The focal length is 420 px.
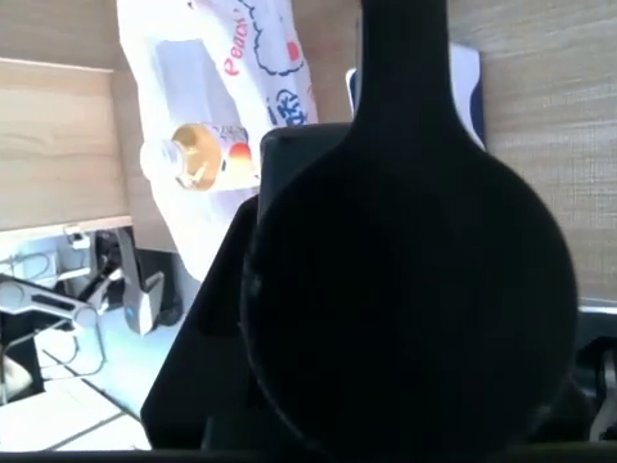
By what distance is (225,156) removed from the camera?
41.3 cm

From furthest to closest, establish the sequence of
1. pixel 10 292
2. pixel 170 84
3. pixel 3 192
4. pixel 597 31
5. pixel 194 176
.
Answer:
pixel 10 292, pixel 3 192, pixel 170 84, pixel 194 176, pixel 597 31

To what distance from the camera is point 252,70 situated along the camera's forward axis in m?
0.39

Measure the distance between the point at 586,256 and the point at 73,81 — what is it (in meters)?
0.76

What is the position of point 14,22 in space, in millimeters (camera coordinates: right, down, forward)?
(-443, -315, 616)

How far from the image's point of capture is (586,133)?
30.8 cm

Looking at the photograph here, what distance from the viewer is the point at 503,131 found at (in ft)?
1.13

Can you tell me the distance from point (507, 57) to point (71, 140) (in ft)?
2.25

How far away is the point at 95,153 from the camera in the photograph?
74.8 centimetres

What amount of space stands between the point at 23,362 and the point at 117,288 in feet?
3.41

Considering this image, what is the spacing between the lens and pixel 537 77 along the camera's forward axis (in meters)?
0.32

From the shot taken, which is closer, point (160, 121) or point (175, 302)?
point (160, 121)

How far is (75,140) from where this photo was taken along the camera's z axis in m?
0.72

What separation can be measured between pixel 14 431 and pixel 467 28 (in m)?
3.04

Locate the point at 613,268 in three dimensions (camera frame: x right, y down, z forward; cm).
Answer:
(21.8, 2.6, 30.6)

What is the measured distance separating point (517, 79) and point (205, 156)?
0.912 feet

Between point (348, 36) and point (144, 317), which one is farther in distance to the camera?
point (144, 317)

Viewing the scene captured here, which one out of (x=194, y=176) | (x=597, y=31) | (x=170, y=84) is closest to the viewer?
(x=597, y=31)

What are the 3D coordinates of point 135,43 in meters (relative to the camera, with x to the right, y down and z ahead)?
(-0.194, -0.211, 0.464)

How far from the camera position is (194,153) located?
40.3 centimetres

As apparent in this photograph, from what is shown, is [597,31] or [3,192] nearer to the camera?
[597,31]

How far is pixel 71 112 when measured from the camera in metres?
0.71

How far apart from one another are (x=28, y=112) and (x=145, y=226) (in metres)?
0.26
